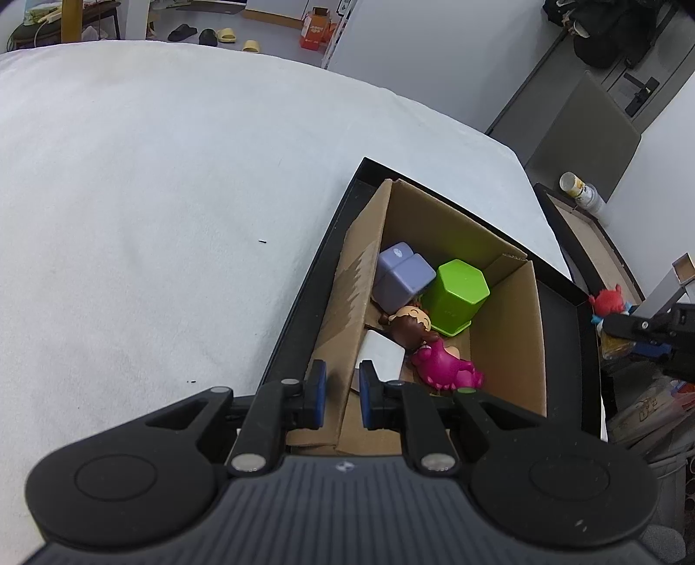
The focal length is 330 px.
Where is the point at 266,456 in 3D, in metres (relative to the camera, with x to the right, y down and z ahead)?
(-0.017, 0.035, 0.061)

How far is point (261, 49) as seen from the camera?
147.6 cm

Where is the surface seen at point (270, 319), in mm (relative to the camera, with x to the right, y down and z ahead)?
(-56, 21, 239)

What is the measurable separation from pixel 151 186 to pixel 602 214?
43.26 inches

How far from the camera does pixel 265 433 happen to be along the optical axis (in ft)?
0.230

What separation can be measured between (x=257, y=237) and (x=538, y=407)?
0.259m

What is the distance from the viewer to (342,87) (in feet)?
1.637

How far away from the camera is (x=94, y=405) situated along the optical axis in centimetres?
15.8

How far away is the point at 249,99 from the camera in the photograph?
0.386 m

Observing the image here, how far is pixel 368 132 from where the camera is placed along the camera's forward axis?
435 millimetres

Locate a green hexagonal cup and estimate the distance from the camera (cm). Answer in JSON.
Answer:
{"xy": [456, 296], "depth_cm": 23.5}

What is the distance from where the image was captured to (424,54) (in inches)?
46.01

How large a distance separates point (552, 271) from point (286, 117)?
16.70 inches

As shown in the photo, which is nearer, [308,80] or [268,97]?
[268,97]

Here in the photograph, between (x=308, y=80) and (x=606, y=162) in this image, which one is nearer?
(x=308, y=80)

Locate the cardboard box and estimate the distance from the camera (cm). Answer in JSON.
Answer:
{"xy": [513, 330], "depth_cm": 23.4}

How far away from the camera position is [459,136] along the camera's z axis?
1.835 ft

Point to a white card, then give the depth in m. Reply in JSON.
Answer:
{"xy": [382, 358], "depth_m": 0.219}

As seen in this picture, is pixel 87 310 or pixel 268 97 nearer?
pixel 87 310

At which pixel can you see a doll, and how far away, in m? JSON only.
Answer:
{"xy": [428, 347], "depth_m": 0.244}

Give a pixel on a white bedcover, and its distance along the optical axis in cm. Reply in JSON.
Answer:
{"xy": [152, 195], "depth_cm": 25.6}

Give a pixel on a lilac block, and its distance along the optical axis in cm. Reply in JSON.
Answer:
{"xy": [401, 276], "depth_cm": 24.1}

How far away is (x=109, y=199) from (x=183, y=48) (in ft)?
1.429
